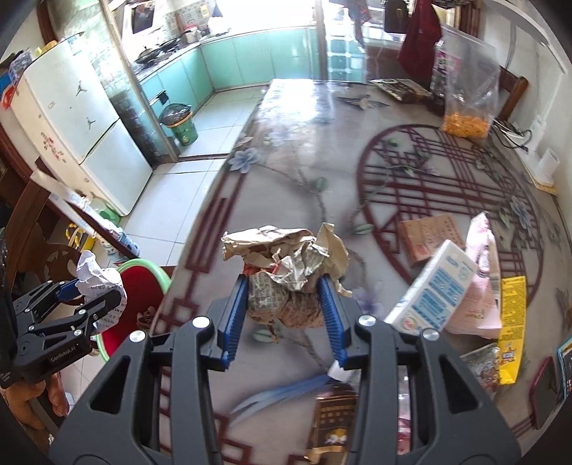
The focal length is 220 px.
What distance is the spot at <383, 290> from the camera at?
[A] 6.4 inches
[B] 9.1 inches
B
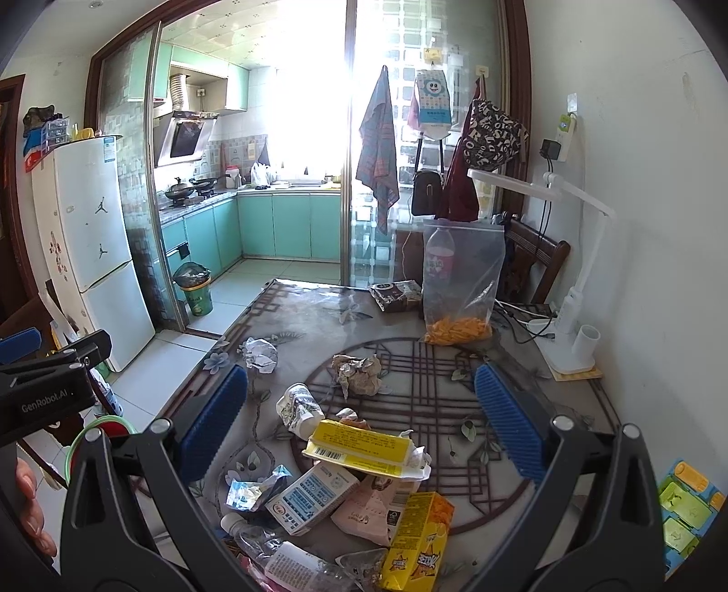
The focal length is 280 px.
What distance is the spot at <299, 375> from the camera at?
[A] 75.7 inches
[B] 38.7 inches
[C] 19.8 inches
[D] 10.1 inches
C
